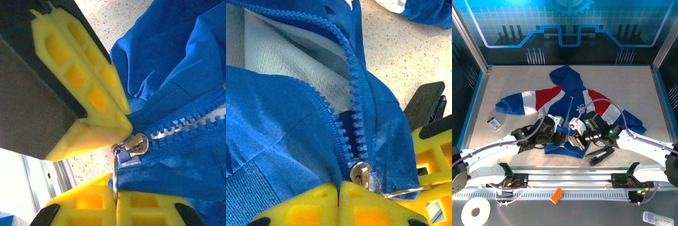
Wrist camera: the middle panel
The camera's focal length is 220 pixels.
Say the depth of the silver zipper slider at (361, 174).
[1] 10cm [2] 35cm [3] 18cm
1

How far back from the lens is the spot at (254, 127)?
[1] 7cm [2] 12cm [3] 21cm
2

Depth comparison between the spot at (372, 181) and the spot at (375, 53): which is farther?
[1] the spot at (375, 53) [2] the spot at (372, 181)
1

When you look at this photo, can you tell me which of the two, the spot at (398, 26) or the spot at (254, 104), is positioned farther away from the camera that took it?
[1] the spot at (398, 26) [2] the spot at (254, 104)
1

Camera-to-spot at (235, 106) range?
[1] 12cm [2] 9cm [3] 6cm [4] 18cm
1

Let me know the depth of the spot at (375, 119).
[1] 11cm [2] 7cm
1

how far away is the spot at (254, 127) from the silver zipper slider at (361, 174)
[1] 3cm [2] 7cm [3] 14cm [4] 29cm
2

